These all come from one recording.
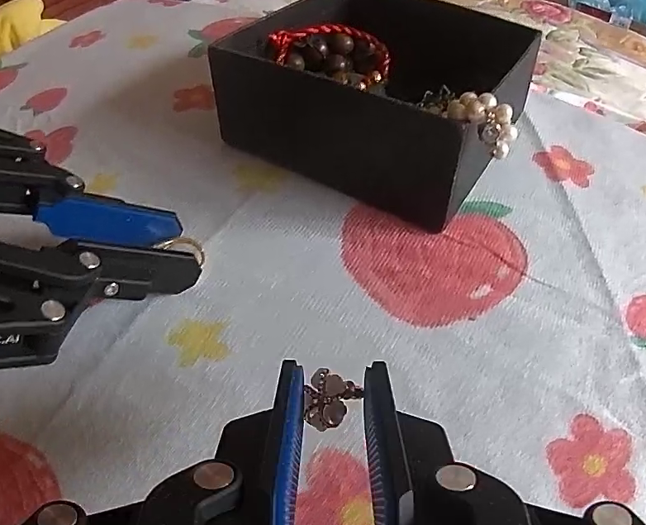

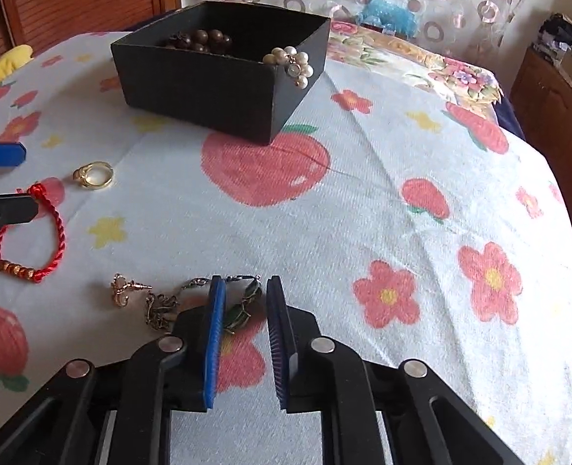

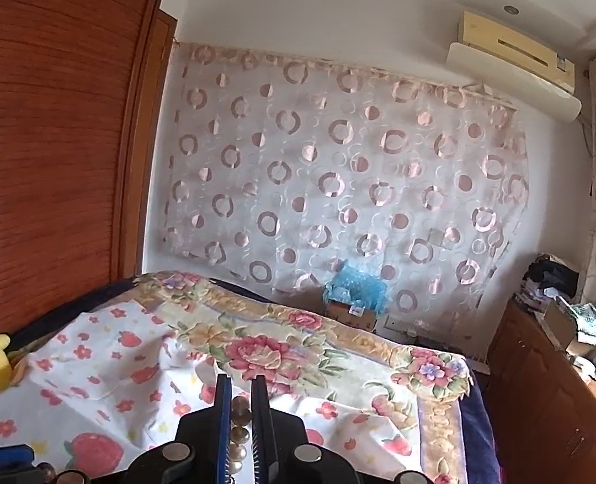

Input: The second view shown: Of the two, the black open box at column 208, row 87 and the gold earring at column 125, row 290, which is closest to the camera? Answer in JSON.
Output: {"result": "gold earring"}
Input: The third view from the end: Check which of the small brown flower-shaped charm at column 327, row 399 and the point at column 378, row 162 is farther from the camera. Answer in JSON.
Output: {"result": "point at column 378, row 162"}
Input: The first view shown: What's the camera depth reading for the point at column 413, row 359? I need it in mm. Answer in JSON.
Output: {"result_mm": 175}
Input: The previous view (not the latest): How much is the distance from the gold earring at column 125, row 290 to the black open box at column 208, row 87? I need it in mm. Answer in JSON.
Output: {"result_mm": 124}
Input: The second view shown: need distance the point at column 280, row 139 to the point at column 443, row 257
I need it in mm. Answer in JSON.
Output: {"result_mm": 125}
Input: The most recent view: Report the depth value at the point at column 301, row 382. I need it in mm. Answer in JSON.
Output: {"result_mm": 1003}
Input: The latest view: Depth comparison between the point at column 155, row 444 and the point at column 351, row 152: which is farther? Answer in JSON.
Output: {"result": "point at column 351, row 152"}
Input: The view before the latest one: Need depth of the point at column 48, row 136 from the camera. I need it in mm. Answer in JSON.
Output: {"result_mm": 177}
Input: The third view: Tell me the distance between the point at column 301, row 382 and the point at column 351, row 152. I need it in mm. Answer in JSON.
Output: {"result_mm": 1383}
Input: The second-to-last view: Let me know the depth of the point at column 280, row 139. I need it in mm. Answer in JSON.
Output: {"result_mm": 192}
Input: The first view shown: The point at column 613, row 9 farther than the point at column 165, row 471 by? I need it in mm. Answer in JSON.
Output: {"result_mm": 1311}
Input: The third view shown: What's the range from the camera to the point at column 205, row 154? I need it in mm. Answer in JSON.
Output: {"result_mm": 2105}
